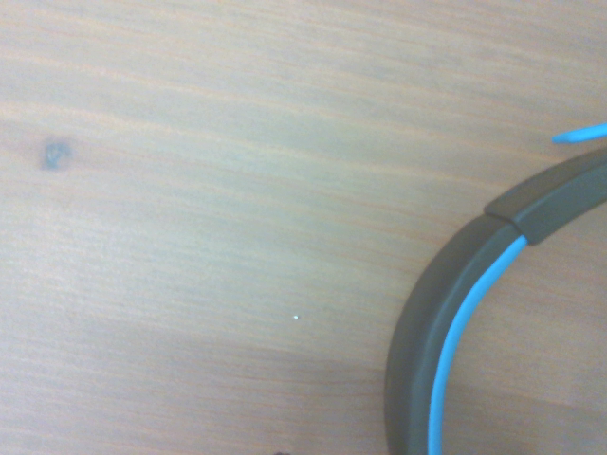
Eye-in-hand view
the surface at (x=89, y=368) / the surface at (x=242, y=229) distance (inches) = 2.1
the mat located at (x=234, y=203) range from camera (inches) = Mat not found.
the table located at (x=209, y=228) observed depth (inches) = 6.0
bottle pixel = No bottle in this image.
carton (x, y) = Not visible.
